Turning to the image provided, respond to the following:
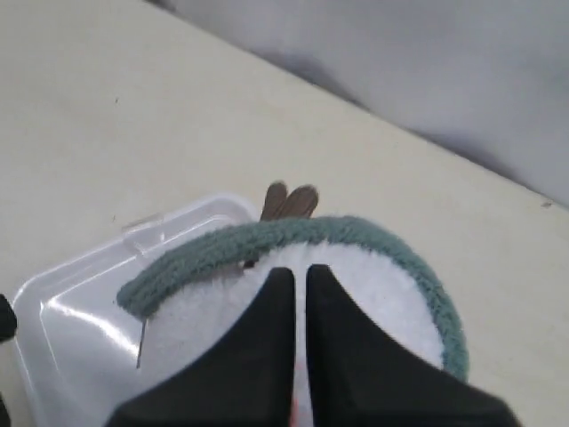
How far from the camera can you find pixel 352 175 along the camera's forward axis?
0.42 meters

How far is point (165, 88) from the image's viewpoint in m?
0.43

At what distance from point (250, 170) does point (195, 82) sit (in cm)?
11.2

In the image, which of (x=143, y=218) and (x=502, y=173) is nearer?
(x=143, y=218)

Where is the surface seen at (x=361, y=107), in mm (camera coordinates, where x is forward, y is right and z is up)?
(463, 82, 94)

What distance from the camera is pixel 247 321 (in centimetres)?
8.6

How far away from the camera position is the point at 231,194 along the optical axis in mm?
389

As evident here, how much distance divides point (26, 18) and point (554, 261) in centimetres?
56.7

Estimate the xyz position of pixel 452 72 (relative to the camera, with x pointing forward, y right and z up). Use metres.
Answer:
(0.383, 0.147, 0.107)

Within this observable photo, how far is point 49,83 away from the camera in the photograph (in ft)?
1.36

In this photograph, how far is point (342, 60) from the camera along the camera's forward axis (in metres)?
0.42

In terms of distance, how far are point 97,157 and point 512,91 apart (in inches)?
14.27

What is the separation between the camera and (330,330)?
3.21 inches

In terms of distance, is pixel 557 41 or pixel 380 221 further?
pixel 380 221

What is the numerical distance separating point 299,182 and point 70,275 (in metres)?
0.21

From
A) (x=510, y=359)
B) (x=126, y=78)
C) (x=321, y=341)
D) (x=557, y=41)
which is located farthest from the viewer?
(x=126, y=78)

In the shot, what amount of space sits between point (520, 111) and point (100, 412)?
0.41m

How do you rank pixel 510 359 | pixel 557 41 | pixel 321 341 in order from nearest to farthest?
pixel 321 341
pixel 557 41
pixel 510 359

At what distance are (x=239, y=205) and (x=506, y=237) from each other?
255 millimetres

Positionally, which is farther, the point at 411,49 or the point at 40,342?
the point at 411,49

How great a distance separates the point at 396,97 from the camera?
0.43 metres

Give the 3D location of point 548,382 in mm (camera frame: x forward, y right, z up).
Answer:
(369, 222, -155)

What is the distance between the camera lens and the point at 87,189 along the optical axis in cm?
37.9
